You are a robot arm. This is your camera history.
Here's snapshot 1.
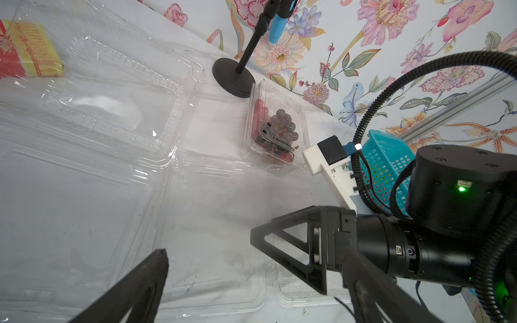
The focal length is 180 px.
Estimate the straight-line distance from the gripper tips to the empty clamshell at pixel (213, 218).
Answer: 162 millimeters
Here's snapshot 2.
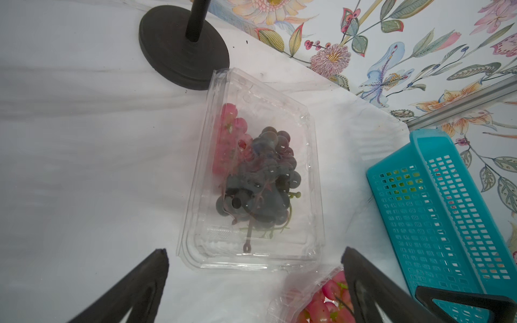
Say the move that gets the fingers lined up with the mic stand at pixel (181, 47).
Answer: left 89 millimeters, up 100 millimeters
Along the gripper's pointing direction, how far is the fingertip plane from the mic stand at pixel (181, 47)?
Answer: 186 millimeters
